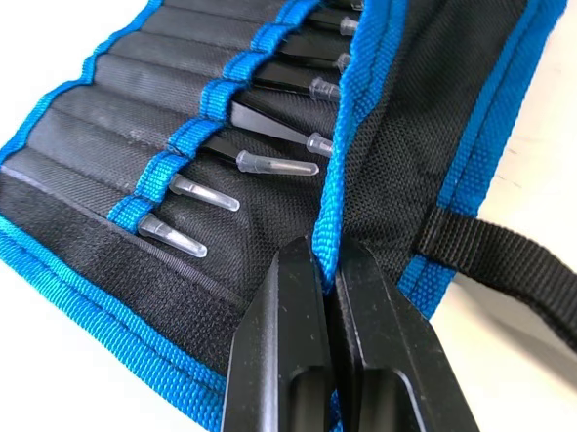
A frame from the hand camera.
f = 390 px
| lens-to-black strap @ 515,268 distance | 9 cm |
